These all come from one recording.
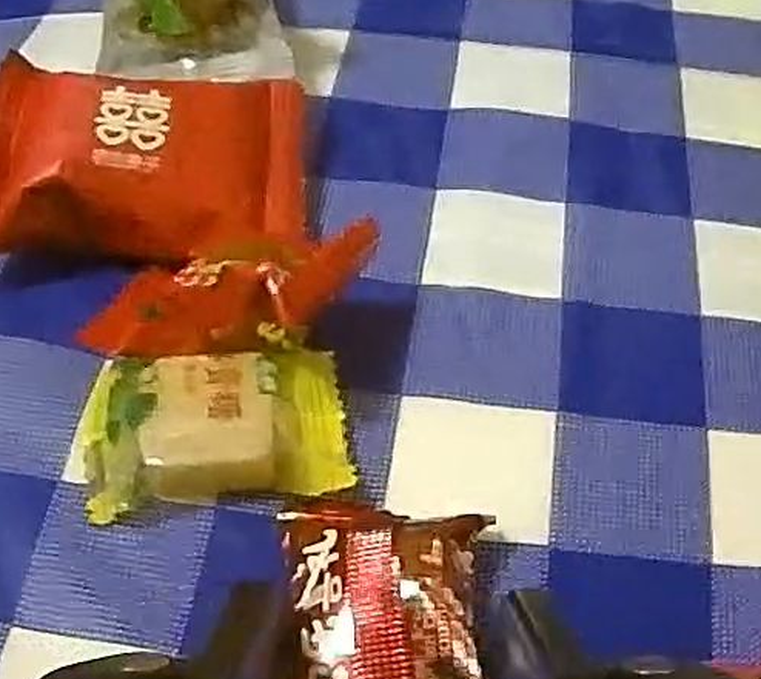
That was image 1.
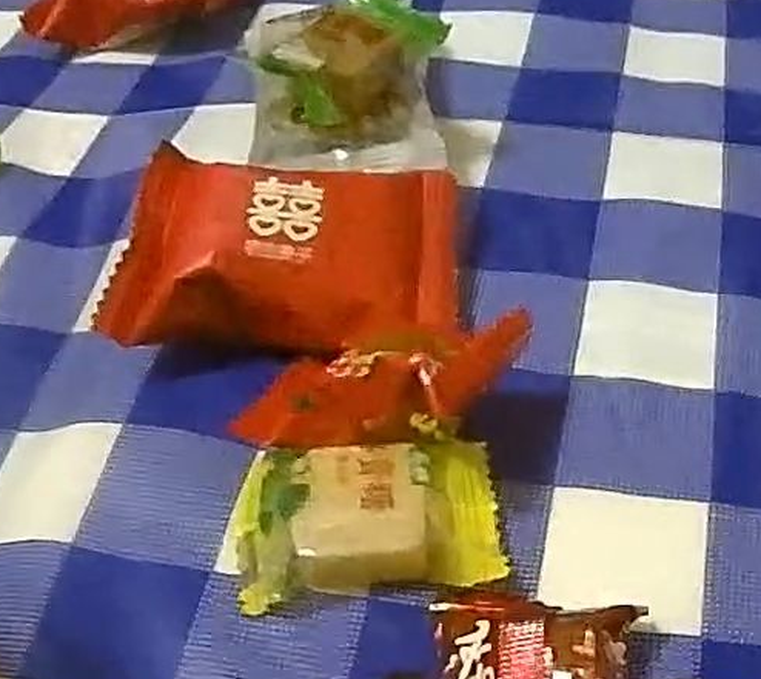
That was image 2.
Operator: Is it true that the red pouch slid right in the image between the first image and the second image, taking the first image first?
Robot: yes
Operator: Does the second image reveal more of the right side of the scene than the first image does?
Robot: no
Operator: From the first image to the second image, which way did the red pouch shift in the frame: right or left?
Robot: right
